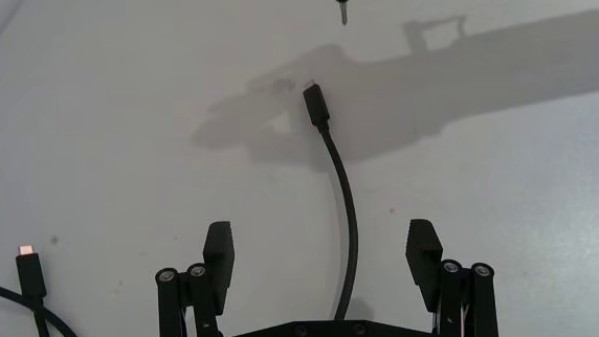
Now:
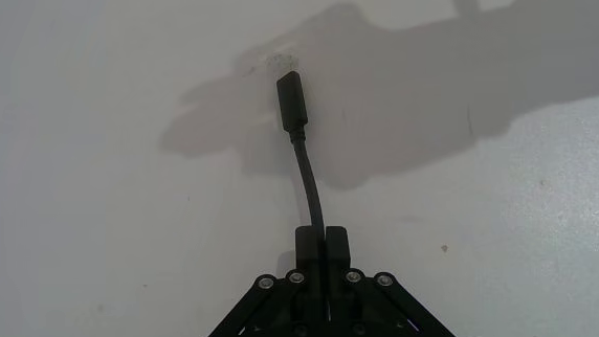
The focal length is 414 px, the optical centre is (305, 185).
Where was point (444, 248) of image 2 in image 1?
[391, 210]
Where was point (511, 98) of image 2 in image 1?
[445, 110]
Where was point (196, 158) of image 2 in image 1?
[220, 147]
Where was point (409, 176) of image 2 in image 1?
[369, 160]
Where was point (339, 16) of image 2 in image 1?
[326, 53]
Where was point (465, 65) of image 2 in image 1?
[414, 87]
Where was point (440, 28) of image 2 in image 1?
[398, 62]
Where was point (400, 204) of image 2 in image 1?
[361, 179]
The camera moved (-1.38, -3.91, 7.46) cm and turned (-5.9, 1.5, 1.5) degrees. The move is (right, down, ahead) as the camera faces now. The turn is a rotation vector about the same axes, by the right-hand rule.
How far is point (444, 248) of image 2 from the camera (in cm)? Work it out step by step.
In image 1: (391, 210)
Lens distortion: small
With the camera's turn undone = (391, 210) rotated by (5.9, -1.5, -1.5) degrees = (380, 165)
Disparity in y = 165 - 248 = -83 px
Pixels from centre = 165 - 185 = -20 px
Depth = (focal length * move down - pixels from centre * move ahead) / disparity = (414 * (-3.91) - (-20) * 7.46) / (-83) = (-1618.74 - (-149.2)) / (-83) = -1469.54 / (-83) = 17.7 cm
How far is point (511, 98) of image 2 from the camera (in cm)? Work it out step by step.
In image 1: (445, 110)
Lens distortion: small
With the camera's turn undone = (445, 110) rotated by (5.9, -1.5, -1.5) degrees = (434, 62)
Disparity in x = 434 - 511 = -77 px
Pixels from centre = 434 - 305 = 129 px
Depth = (focal length * move right - pixels from centre * move ahead) / disparity = (414 * (-1.38) - 129 * 7.46) / (-77) = (-571.32 - 962.34) / (-77) = -1533.66 / (-77) = 19.9 cm
